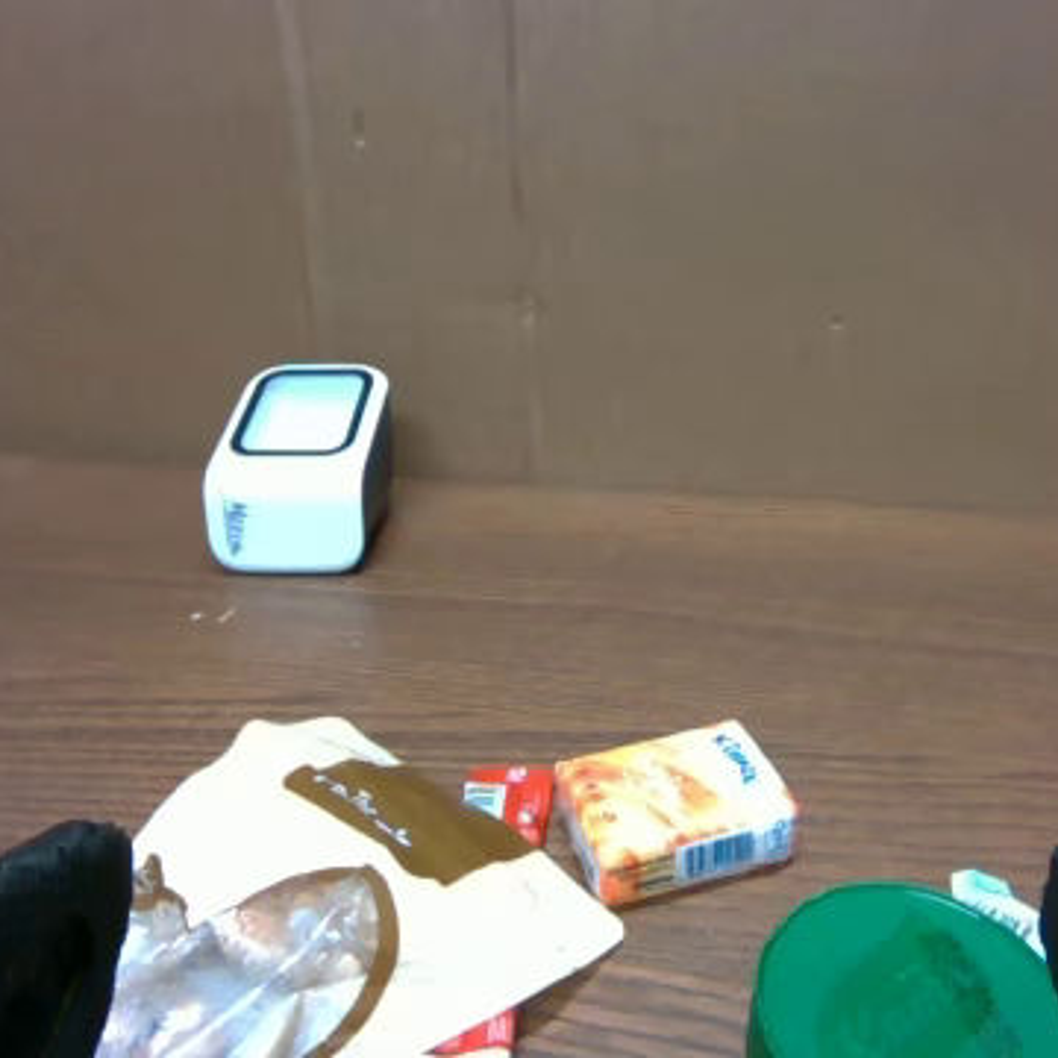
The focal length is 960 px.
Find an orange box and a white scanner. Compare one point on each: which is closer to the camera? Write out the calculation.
Orange box: at (671, 815), depth ≈ 32.5 cm
White scanner: at (295, 468), depth ≈ 52.4 cm
Comparison: 32.5 < 52.4
Answer: orange box
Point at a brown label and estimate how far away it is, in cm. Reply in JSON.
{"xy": [395, 818], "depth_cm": 31.9}
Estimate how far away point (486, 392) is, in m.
0.637
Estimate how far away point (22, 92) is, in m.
0.619
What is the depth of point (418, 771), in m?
0.387
